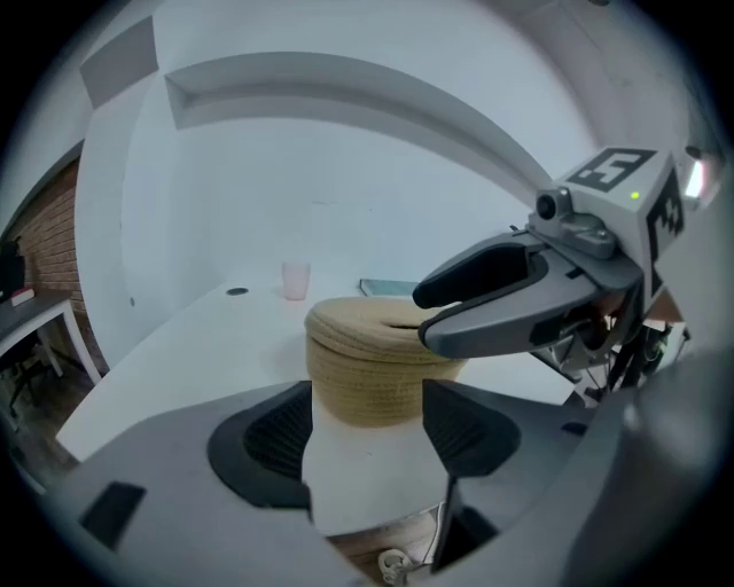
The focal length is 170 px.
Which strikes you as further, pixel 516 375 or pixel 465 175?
pixel 465 175

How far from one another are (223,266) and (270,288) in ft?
0.644

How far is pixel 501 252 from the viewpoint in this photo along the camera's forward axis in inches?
4.30

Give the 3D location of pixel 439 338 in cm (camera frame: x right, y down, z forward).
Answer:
(3.8, 2.5, 8.8)

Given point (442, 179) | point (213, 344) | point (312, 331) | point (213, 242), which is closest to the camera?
point (312, 331)

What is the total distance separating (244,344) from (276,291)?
0.269 meters

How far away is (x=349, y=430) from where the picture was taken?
0.490 ft

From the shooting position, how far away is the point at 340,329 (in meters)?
0.136

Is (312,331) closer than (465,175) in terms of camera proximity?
Yes

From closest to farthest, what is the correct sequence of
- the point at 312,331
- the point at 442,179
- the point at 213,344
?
the point at 312,331, the point at 213,344, the point at 442,179

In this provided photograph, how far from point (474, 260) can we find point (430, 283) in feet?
0.127

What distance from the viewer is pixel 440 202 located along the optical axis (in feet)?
1.998

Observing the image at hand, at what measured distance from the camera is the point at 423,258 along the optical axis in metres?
0.672

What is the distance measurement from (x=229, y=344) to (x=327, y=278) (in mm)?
395

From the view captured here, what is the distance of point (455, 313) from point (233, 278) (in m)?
0.664

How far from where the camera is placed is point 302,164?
451mm

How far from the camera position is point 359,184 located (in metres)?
0.517

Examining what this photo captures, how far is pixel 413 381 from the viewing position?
0.453ft

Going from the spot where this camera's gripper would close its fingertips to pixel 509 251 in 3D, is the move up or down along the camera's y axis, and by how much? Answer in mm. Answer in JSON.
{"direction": "up", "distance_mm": 84}

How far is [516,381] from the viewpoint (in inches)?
8.86

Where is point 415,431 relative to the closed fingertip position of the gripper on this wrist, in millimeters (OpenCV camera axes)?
(42, 96, 44)

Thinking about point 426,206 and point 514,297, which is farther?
point 426,206

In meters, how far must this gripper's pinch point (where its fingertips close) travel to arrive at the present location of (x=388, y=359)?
0.020

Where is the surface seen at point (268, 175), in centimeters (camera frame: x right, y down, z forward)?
(-31.2, -36.6, 43.6)

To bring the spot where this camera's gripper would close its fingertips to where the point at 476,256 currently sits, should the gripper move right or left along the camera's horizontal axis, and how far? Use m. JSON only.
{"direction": "right", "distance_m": 0.075}

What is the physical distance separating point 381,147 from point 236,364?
705 mm

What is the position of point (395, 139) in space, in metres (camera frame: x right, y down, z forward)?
(0.092, -0.541, 0.486)
